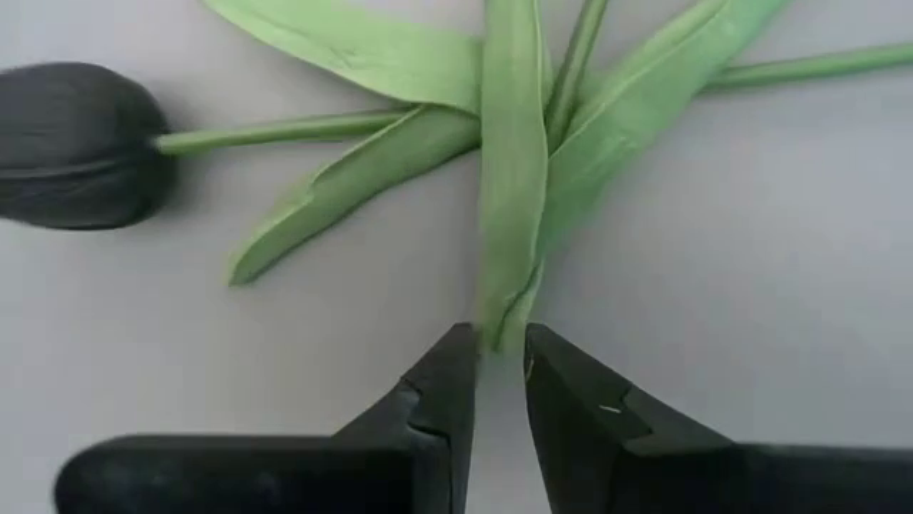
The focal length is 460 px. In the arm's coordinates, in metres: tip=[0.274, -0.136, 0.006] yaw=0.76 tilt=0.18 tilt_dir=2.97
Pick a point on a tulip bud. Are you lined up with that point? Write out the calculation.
Tulip bud: at (87, 176)
Going straight down, the gripper lands at: (504, 324)
Gap right in the image ≈ -0.093 m
Gap up in the image ≈ 0.037 m
Image right, in the arm's axes = (cos(yaw), sin(yaw)) = (cos(0.76), sin(0.76)) = (0.725, 0.689)
Image up, in the arm's axes = (-sin(yaw), cos(yaw)) = (-0.689, 0.725)
Move = gap right × image right + gap up × image up = -0.093 × (0.725, 0.689) + 0.037 × (-0.689, 0.725) = (-0.093, -0.037) m
Goal = tip + move = (0.274, -0.136) + (-0.093, -0.037) = (0.181, -0.173) m
Length of the move = √((-0.093)² + (-0.037)²) = 0.100 m
Lined up (within 0.02 m)? 0.100 ≥ 0.02, so no
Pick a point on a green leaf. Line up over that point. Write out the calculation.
Green leaf: at (515, 149)
Going straight down, the gripper lands at: (504, 324)
Gap right in the image ≈ 0.002 m
Gap up in the image ≈ 0.042 m
Image right, in the arm's axes = (cos(yaw), sin(yaw)) = (cos(0.76), sin(0.76)) = (0.725, 0.689)
Image up, in the arm's axes = (-sin(yaw), cos(yaw)) = (-0.689, 0.725)
Move = gap right × image right + gap up × image up = 0.002 × (0.725, 0.689) + 0.042 × (-0.689, 0.725) = (-0.027, 0.032) m
Goal = tip + move = (0.274, -0.136) + (-0.027, 0.032) = (0.247, -0.104) m
Length of the move = √((-0.027)² + 0.032²) = 0.042 m
Already lined up (within 0.02 m)? 0.042 ≥ 0.02, so no
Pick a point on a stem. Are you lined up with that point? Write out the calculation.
Stem: at (347, 126)
Going straight down, the gripper lands at: (504, 324)
Gap right in the image ≈ -0.039 m
Gap up in the image ≈ 0.049 m
Image right, in the arm's axes = (cos(yaw), sin(yaw)) = (cos(0.76), sin(0.76)) = (0.725, 0.689)
Image up, in the arm's axes = (-sin(yaw), cos(yaw)) = (-0.689, 0.725)
Move = gap right × image right + gap up × image up = -0.039 × (0.725, 0.689) + 0.049 × (-0.689, 0.725) = (-0.062, 0.009) m
Goal = tip + move = (0.274, -0.136) + (-0.062, 0.009) = (0.212, -0.127) m
Length of the move = √((-0.062)² + 0.009²) = 0.063 m
Lined up (within 0.02 m)? 0.063 ≥ 0.02, so no
